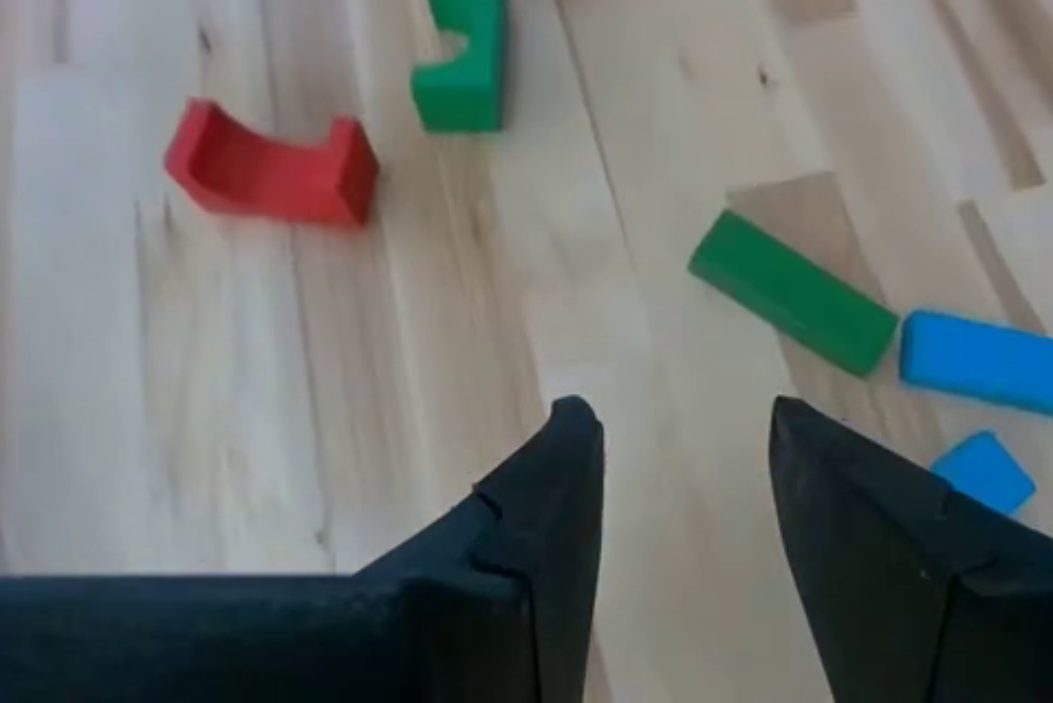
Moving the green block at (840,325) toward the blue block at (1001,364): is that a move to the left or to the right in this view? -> right
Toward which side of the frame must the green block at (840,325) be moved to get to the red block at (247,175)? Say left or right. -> left
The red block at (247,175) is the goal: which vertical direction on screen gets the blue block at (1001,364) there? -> up
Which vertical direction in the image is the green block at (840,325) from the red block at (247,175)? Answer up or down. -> down
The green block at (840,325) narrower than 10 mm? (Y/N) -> N
